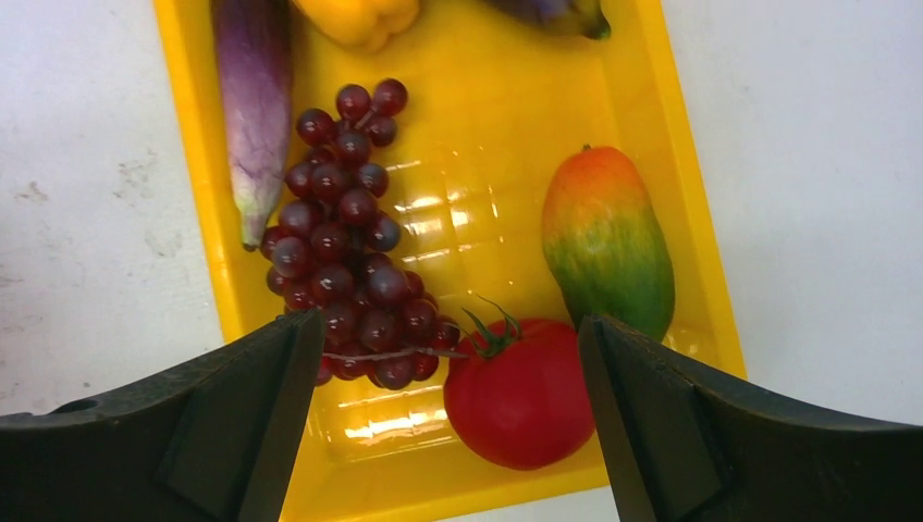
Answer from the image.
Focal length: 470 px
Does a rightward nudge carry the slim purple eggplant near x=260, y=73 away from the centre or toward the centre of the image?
Toward the centre
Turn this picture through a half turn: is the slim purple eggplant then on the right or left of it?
Right
